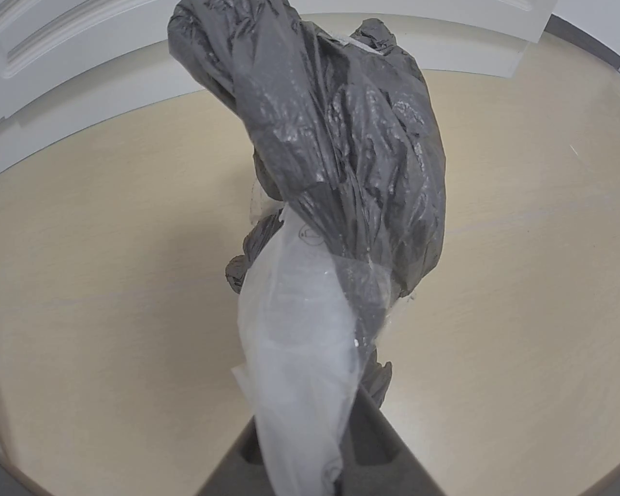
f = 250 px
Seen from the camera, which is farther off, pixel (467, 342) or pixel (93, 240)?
pixel (93, 240)
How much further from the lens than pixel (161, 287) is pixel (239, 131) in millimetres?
67 millimeters
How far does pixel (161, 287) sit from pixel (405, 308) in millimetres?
183 millimeters
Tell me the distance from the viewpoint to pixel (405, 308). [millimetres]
170 millimeters
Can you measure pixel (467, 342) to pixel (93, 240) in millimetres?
328 millimeters
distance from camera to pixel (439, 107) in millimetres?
266 millimeters
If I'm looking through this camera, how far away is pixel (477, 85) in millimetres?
297 millimeters
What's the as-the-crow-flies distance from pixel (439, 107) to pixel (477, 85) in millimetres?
125 millimeters
